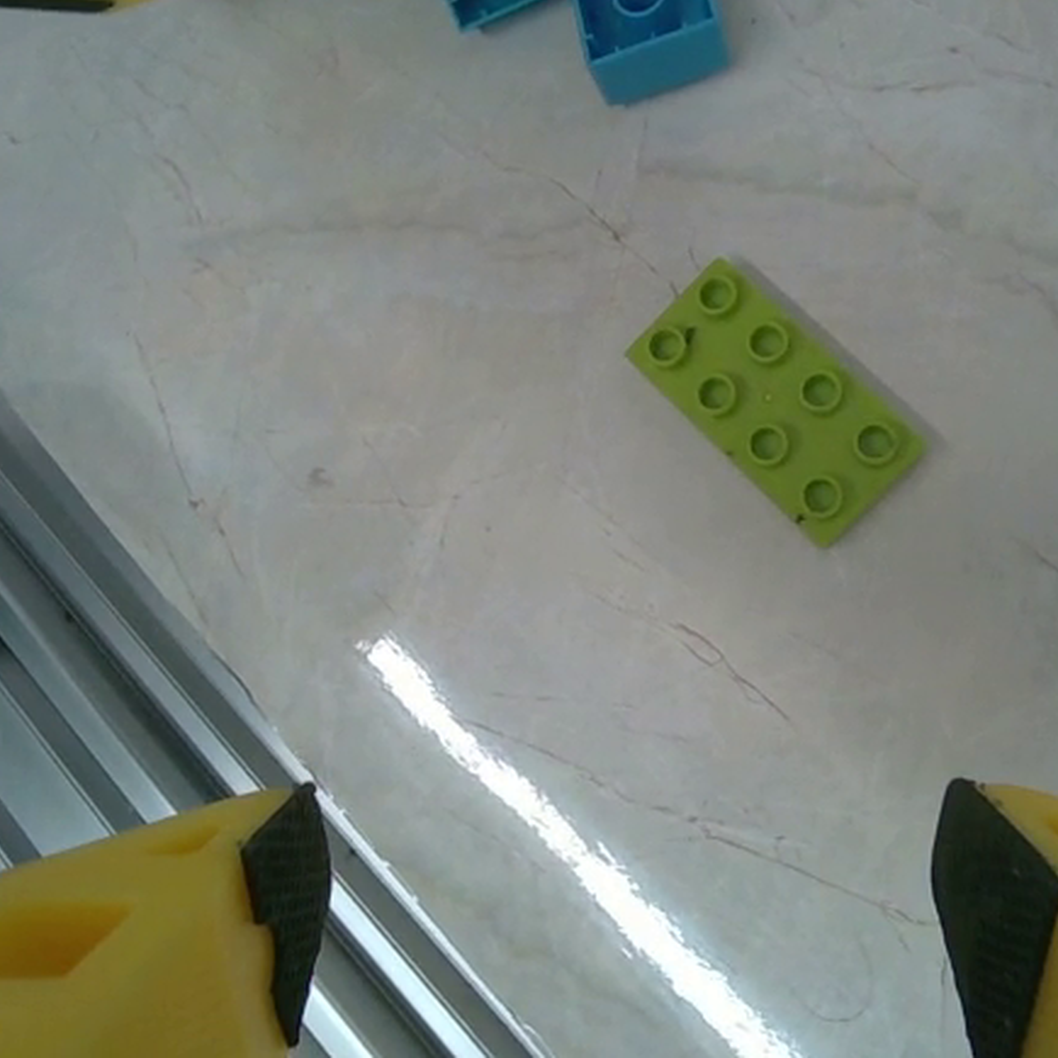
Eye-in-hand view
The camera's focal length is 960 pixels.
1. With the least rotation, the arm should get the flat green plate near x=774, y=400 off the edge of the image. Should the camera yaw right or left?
left
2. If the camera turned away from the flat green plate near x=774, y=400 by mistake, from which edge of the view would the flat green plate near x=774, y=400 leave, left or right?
right
